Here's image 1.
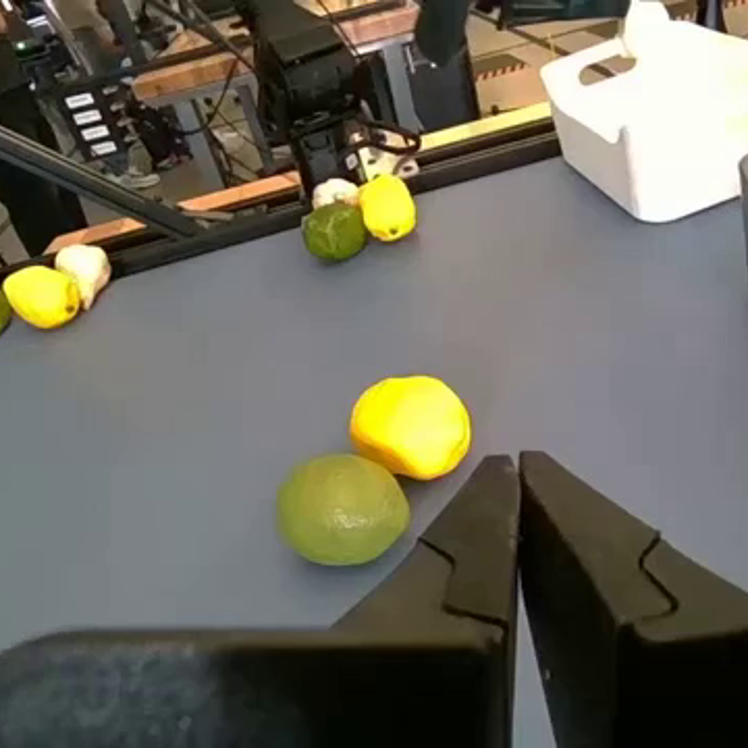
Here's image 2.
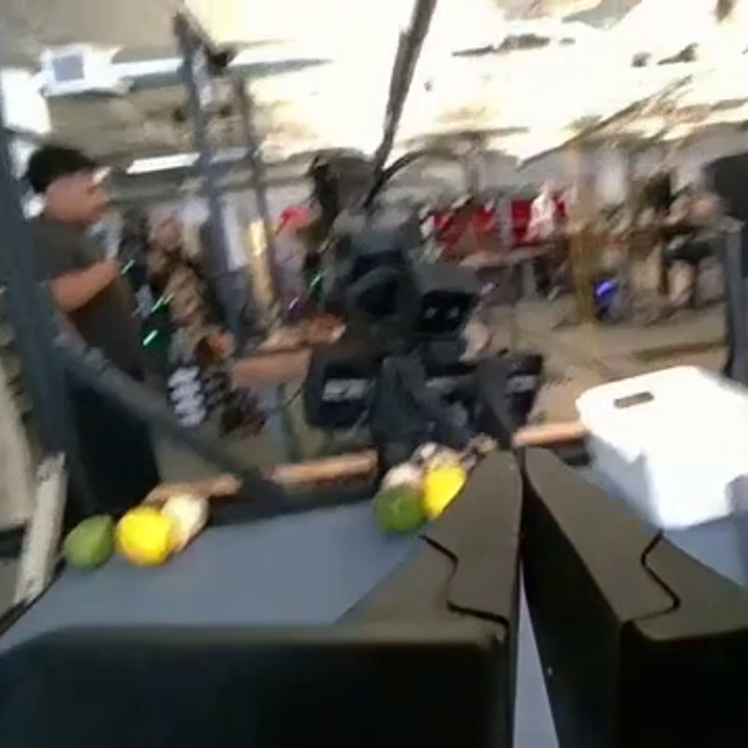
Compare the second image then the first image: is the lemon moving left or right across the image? right
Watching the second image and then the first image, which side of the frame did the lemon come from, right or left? left
